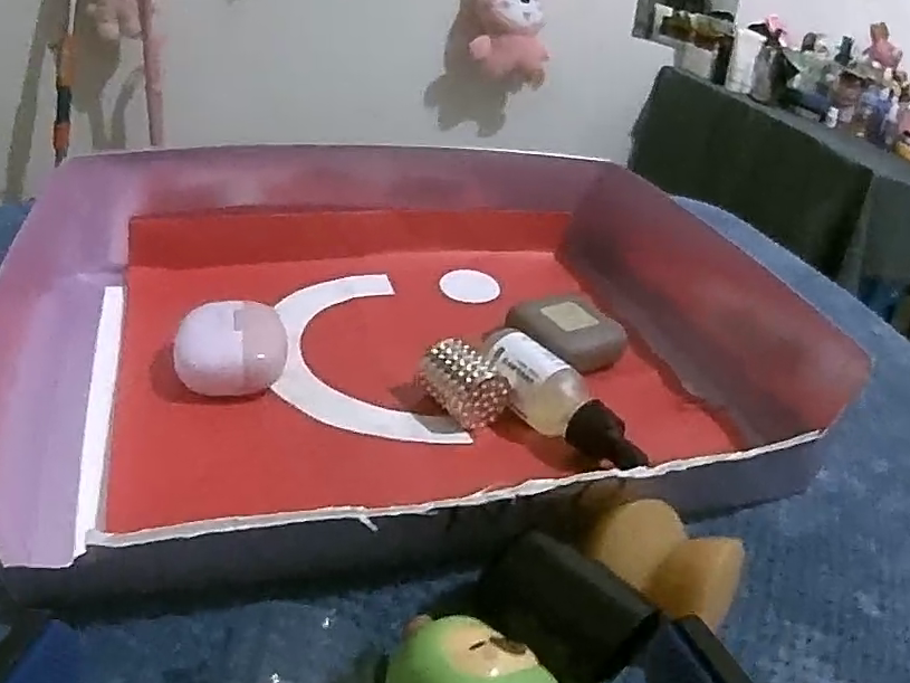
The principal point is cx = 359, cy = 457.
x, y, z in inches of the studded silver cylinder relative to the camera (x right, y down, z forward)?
(1.6, -0.6, 10.4)
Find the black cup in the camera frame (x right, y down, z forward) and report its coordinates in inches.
(2.2, 2.0, 6.6)
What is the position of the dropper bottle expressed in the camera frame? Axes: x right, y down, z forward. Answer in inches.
(2.9, -0.3, 10.1)
